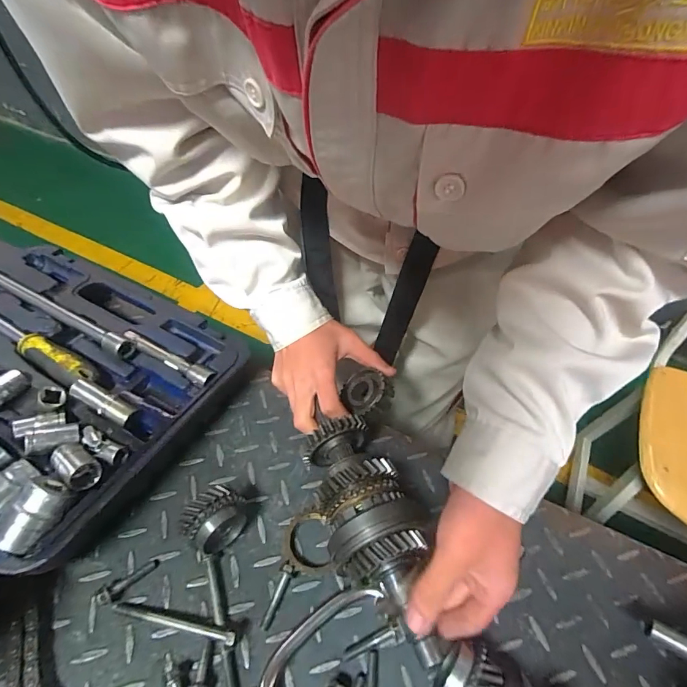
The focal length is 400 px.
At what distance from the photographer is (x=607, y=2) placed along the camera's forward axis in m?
0.136

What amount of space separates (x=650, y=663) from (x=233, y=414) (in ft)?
1.354

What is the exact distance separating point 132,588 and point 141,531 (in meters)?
0.046

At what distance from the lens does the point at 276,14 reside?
164mm

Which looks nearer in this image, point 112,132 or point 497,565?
point 497,565

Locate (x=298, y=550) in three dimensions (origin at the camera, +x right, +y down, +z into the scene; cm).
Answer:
(-3.9, 18.1, 34.8)

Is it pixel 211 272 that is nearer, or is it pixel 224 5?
pixel 224 5

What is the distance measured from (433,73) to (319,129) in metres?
0.063

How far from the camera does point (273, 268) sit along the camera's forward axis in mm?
411

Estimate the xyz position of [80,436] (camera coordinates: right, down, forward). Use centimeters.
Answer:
(-23.5, 8.3, 35.7)

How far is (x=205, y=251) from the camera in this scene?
40.1cm

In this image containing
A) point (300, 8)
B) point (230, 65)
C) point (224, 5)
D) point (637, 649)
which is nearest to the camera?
point (300, 8)

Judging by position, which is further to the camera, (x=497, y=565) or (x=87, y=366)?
(x=87, y=366)

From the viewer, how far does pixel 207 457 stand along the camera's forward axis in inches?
15.94

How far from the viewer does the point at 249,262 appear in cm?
41.0

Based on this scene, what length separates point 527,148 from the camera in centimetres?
17.4

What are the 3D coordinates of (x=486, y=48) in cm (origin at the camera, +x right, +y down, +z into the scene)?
(5.5, -11.3, 15.4)

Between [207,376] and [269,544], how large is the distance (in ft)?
0.554

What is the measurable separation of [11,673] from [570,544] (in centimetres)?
44.4

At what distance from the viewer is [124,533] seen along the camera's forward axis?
355 millimetres

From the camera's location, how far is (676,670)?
298mm

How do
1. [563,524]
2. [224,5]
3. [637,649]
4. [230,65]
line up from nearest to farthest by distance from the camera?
[224,5]
[230,65]
[637,649]
[563,524]

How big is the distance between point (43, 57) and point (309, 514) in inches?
15.69
